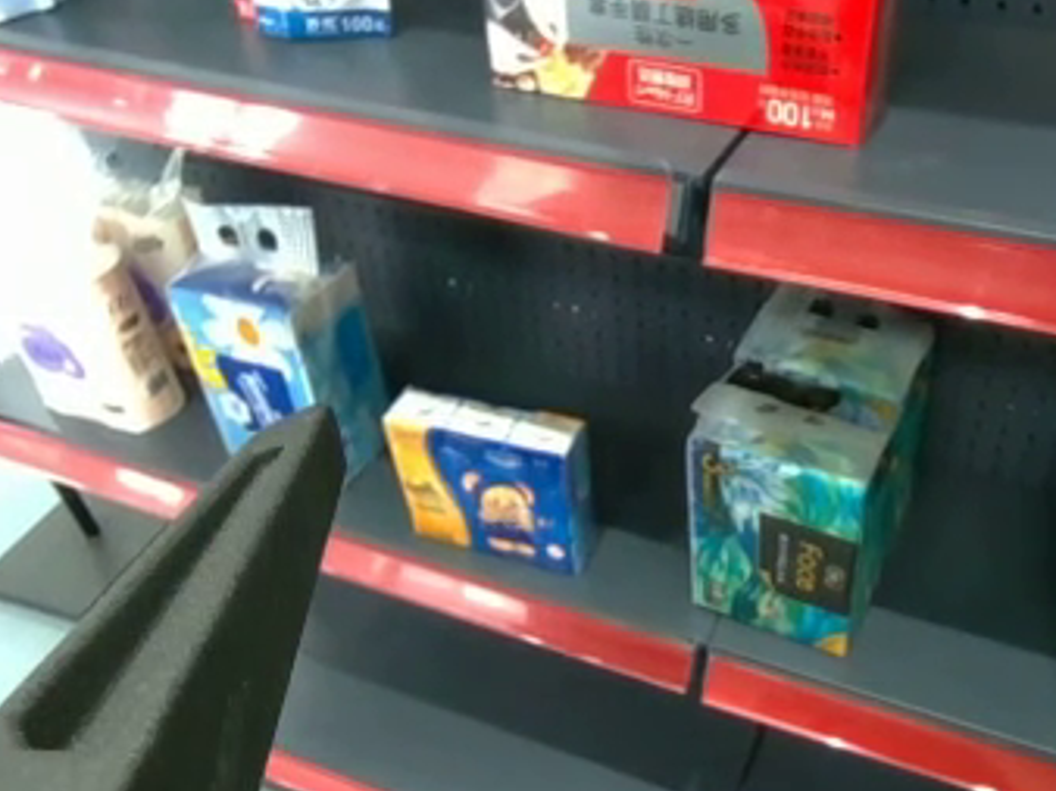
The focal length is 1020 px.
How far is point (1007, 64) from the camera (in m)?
0.656
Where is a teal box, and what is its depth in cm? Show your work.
Pixel: (279, 342)
Edges: (203, 389), (372, 344)
Size in pixels = √((372 − 203)² + (389 − 344)²) = 175 px
True size ≈ 15.0 cm
Depth = focal length × true size / size in pixels = 1020 × 15.0 / 175 = 87.4 cm
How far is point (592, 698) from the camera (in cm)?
117.2
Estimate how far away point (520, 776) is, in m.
1.102
